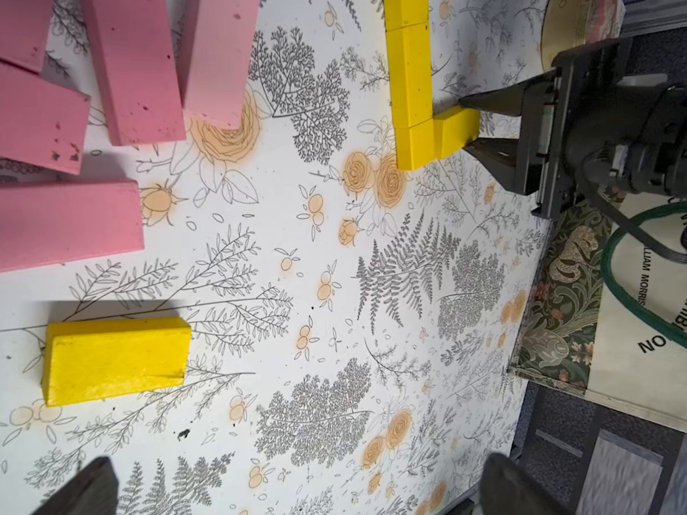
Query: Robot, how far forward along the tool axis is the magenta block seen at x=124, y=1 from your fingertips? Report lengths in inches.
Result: About 4.1 inches
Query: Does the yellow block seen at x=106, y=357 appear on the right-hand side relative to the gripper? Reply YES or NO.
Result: NO
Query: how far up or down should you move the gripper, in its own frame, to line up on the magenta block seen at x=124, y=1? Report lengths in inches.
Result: 4.2 inches up
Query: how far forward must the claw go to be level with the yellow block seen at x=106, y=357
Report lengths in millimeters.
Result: About 67 millimeters
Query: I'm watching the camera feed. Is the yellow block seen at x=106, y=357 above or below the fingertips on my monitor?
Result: Above
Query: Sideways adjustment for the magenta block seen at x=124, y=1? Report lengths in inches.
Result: 2.5 inches left
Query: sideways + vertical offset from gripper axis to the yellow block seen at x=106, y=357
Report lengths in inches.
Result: 3.3 inches left / 0.9 inches down
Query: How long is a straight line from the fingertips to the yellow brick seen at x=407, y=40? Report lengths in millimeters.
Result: About 253 millimeters
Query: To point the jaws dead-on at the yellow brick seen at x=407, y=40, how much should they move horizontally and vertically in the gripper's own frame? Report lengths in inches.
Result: 3.0 inches right / 3.9 inches up
